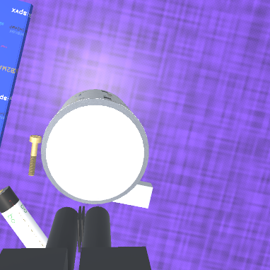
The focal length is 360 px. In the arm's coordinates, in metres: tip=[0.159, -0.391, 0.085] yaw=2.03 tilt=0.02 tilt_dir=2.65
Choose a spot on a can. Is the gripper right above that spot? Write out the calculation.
Can: at (95, 148)
Going straight down, the gripper lands at: (85, 173)
Offset right in the image ≈ 0.007 m
Offset up in the image ≈ 0.017 m
Image right, in the arm's axes = (cos(yaw), sin(yaw)) = (cos(2.03), sin(2.03)) = (-0.443, 0.896)
Image up, in the arm's axes = (-sin(yaw), cos(yaw)) = (-0.896, -0.443)
Move = offset right × image right + offset up × image up = 0.007 × (-0.443, 0.896) + 0.017 × (-0.896, -0.443) = (-0.018, -0.001) m
Target = tip + move = (0.159, -0.391) + (-0.018, -0.001) = (0.141, -0.392) m
Length of the move = √((-0.018)² + (-0.001)²) = 0.018 m
Lined up (within 0.02 m)? 0.018 < 0.02, so yes
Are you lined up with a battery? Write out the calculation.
Battery: at (19, 218)
Going straight down, the gripper lands at: (85, 173)
Offset right in the image ≈ -0.066 m
Offset up in the image ≈ -0.071 m
Image right, in the arm's axes = (cos(yaw), sin(yaw)) = (cos(2.03), sin(2.03)) = (-0.443, 0.896)
Image up, in the arm's axes = (-sin(yaw), cos(yaw)) = (-0.896, -0.443)
Move = offset right × image right + offset up × image up = -0.066 × (-0.443, 0.896) + (-0.071) × (-0.896, -0.443) = (0.093, -0.028) m
Target = tip + move = (0.159, -0.391) + (0.093, -0.028) = (0.252, -0.419) m
Length of the move = √(0.093² + (-0.028)²) = 0.097 m
Lined up (within 0.02 m)? 0.097 ≥ 0.02, so no
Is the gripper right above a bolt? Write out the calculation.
Bolt: at (34, 151)
Going straight down, the gripper lands at: (85, 173)
Offset right in the image ≈ -0.051 m
Offset up in the image ≈ -0.008 m, ignoring height (the point only appears above the landing spot because of the viewpoint)
Image right, in the arm's axes = (cos(yaw), sin(yaw)) = (cos(2.03), sin(2.03)) = (-0.443, 0.896)
Image up, in the arm's axes = (-sin(yaw), cos(yaw)) = (-0.896, -0.443)
Move = offset right × image right + offset up × image up = -0.051 × (-0.443, 0.896) + (-0.008) × (-0.896, -0.443) = (0.030, -0.042) m
Target = tip + move = (0.159, -0.391) + (0.030, -0.042) = (0.189, -0.433) m
Length of the move = √(0.030² + (-0.042)²) = 0.052 m
Lined up (within 0.02 m)? 0.052 ≥ 0.02, so no
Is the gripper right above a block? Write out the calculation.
Block: at (137, 195)
Going straight down, the gripper lands at: (85, 173)
Offset right in the image ≈ 0.047 m
Offset up in the image ≈ -0.051 m
Image right, in the arm's axes = (cos(yaw), sin(yaw)) = (cos(2.03), sin(2.03)) = (-0.443, 0.896)
Image up, in the arm's axes = (-sin(yaw), cos(yaw)) = (-0.896, -0.443)
Move = offset right × image right + offset up × image up = 0.047 × (-0.443, 0.896) + (-0.051) × (-0.896, -0.443) = (0.025, 0.065) m
Target = tip + move = (0.159, -0.391) + (0.025, 0.065) = (0.184, -0.326) m
Length of the move = √(0.025² + 0.065²) = 0.070 m
Lined up (within 0.02 m)? 0.070 ≥ 0.02, so no
